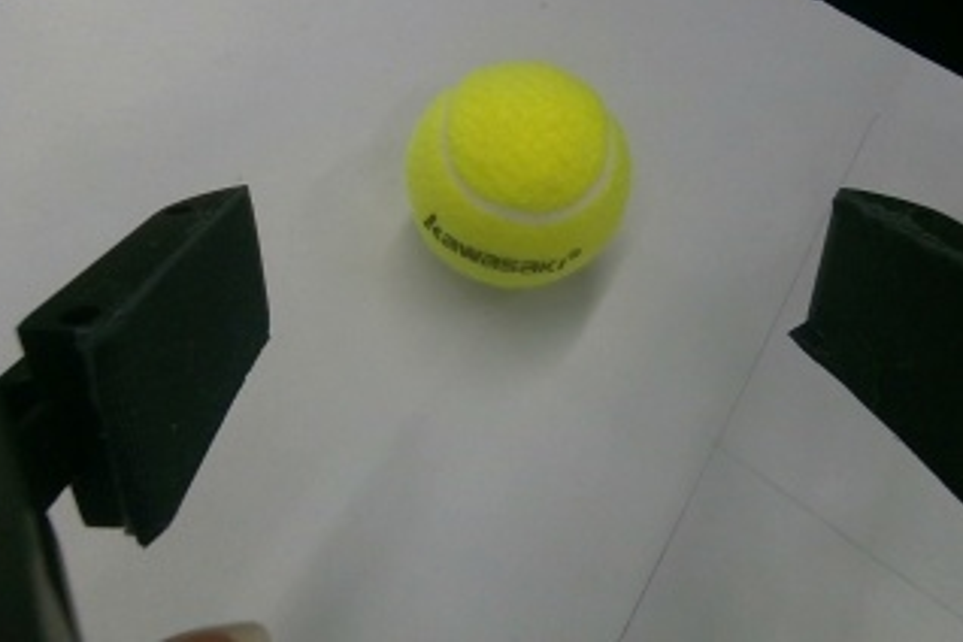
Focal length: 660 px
What width must the gripper clear to close on the tennis ball @ [516, 149], in cm? No need to be exact. Return JSON. -> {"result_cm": 6}
